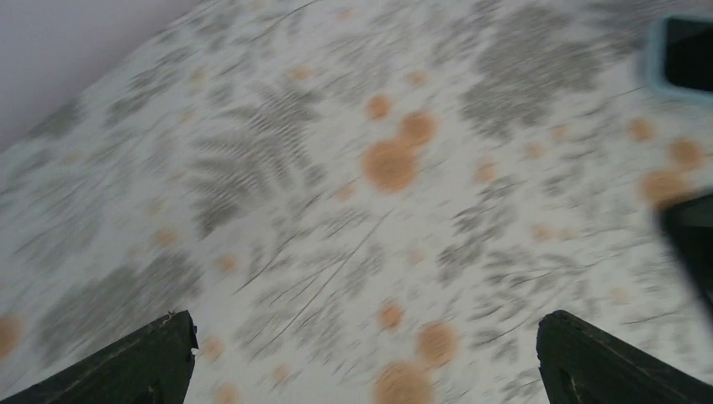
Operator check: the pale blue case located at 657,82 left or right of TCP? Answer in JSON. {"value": "right"}
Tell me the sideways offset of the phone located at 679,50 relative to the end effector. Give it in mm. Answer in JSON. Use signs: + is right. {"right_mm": 278}
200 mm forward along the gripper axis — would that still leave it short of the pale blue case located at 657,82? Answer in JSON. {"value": true}
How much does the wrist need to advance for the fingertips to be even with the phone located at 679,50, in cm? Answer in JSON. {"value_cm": 27.6}
